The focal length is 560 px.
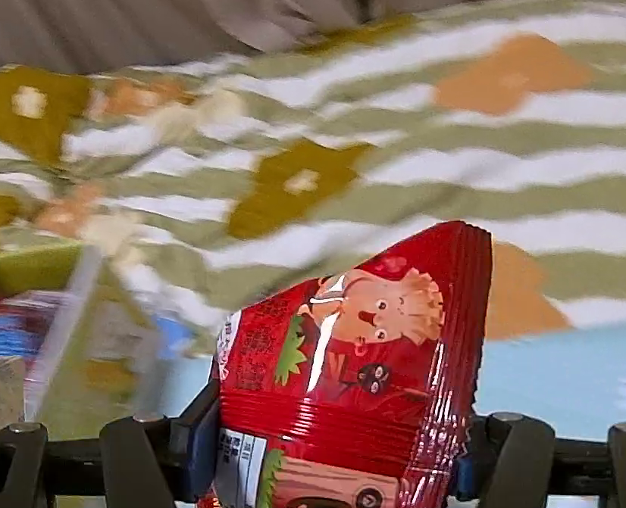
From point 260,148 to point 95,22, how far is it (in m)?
0.86

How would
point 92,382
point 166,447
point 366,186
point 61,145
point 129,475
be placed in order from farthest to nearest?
point 61,145
point 366,186
point 92,382
point 166,447
point 129,475

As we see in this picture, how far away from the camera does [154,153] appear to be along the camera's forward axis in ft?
3.80

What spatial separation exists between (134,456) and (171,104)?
4.140 ft

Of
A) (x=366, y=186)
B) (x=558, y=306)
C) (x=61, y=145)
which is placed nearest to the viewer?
(x=558, y=306)

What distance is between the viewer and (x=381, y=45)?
3.683 feet

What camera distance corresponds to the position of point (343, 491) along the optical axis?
0.330 feet

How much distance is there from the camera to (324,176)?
0.90m

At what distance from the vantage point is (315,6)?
126.2 cm

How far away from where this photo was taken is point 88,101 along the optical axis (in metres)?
1.26

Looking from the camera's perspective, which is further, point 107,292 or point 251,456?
point 107,292

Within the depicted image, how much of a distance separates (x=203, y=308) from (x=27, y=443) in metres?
0.72

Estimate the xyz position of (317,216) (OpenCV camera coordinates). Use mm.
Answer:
(6, -55, 828)

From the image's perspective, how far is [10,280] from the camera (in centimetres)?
45.1

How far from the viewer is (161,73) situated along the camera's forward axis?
57.24 inches

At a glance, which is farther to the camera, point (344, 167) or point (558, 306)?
point (344, 167)

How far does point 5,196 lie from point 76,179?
18.0 cm

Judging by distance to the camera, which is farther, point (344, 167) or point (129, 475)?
point (344, 167)

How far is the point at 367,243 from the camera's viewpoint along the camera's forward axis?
761 mm

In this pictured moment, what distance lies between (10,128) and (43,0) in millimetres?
528

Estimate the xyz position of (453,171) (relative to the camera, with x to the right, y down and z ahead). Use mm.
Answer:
(200, -119, 783)

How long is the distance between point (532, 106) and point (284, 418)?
2.766ft

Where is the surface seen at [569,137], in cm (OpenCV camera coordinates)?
(37.1, -17.2, 75.0)
